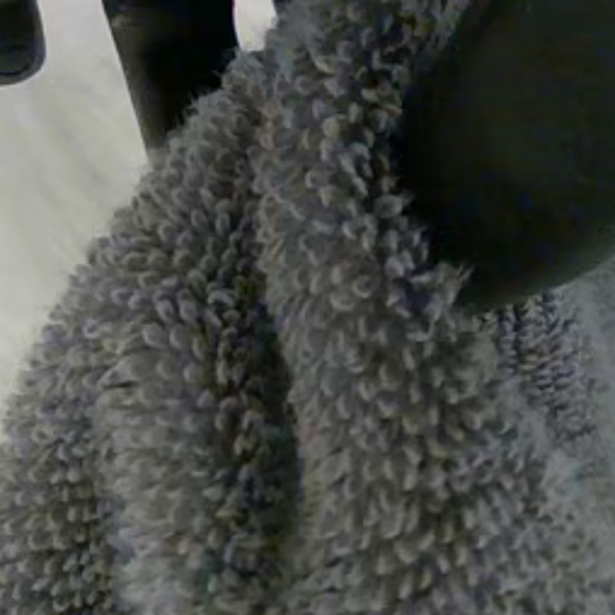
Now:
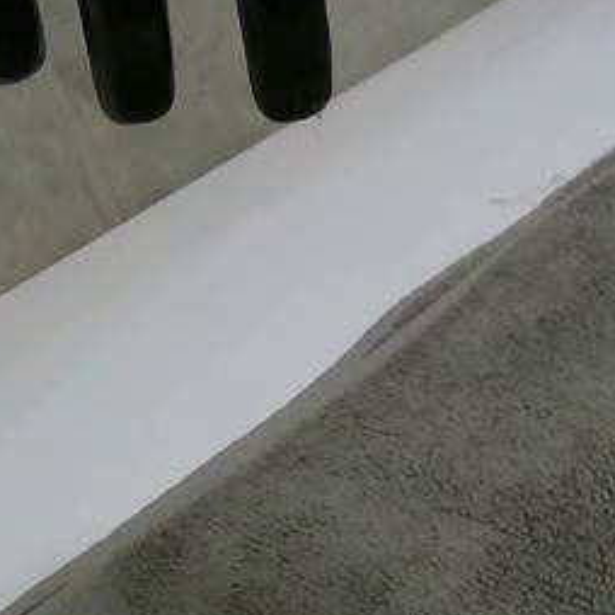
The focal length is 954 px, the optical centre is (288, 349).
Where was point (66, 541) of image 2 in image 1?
out of view
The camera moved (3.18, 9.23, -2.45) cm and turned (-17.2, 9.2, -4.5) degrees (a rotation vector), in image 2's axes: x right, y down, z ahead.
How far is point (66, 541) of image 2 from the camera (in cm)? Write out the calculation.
Match in image 1: out of view, so can't triangulate
Depth ≈ 37.4 cm
